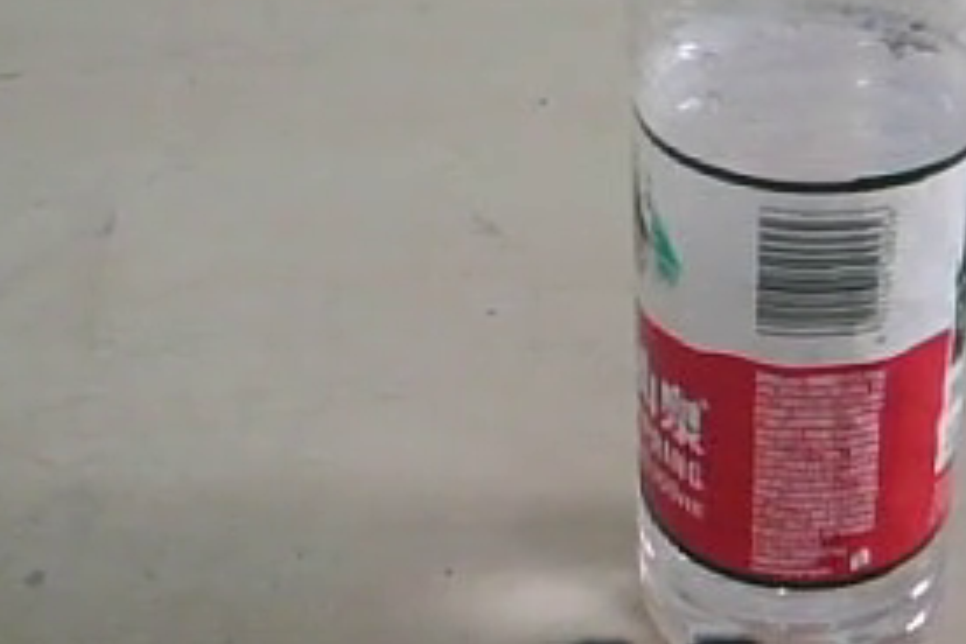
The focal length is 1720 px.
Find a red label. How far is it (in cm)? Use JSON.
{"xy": [785, 474], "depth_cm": 32.9}
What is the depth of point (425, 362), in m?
0.443
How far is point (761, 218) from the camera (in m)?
0.305
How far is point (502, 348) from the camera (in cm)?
44.7
